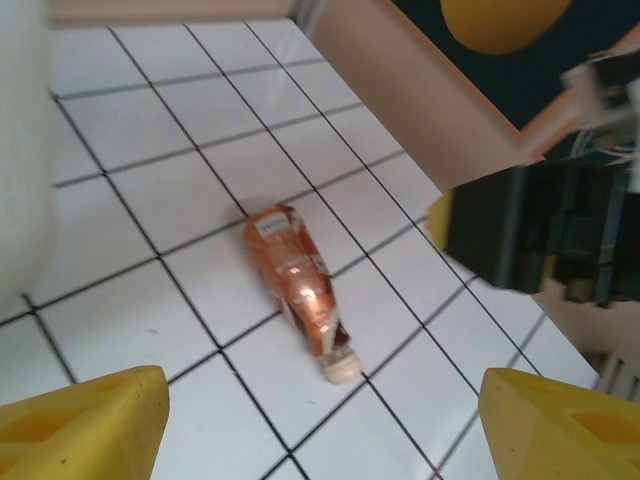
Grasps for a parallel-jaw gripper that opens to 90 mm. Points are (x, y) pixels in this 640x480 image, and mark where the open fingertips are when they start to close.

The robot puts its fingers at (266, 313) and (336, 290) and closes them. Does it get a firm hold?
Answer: Yes

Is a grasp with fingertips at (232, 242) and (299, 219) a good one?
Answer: No

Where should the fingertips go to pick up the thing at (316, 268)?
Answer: [[265, 308], [332, 278]]

